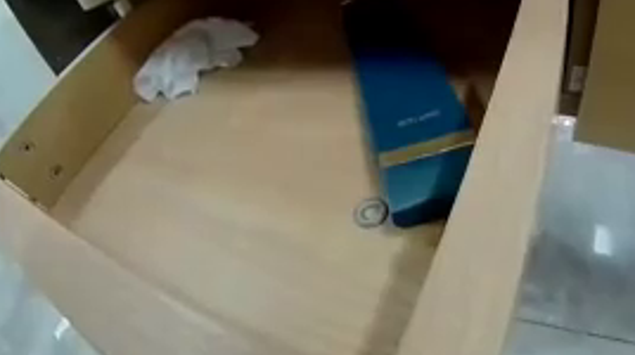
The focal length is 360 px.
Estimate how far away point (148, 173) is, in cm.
21.8
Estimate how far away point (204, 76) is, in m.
0.27
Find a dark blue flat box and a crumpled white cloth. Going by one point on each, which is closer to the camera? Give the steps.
Dark blue flat box: at (413, 128), depth ≈ 14.7 cm
Crumpled white cloth: at (193, 53), depth ≈ 26.9 cm
Compare the depths: 14.7 < 26.9
Closer to the camera: dark blue flat box
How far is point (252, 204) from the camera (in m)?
0.17
